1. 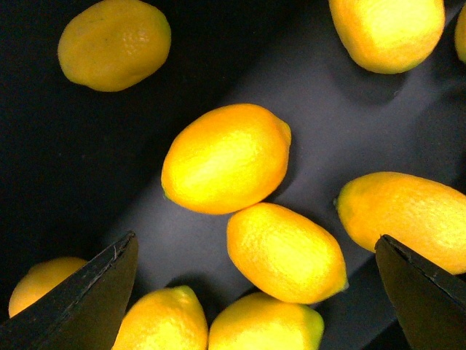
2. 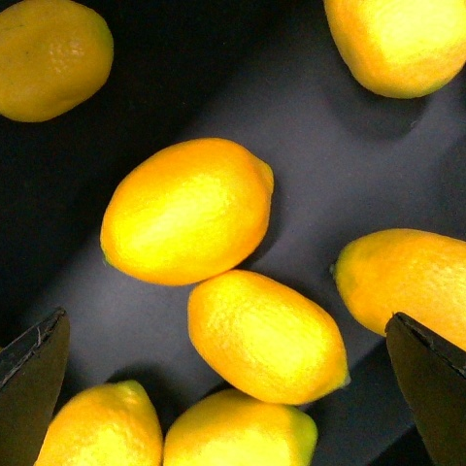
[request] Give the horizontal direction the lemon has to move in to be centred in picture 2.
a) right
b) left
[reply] a)
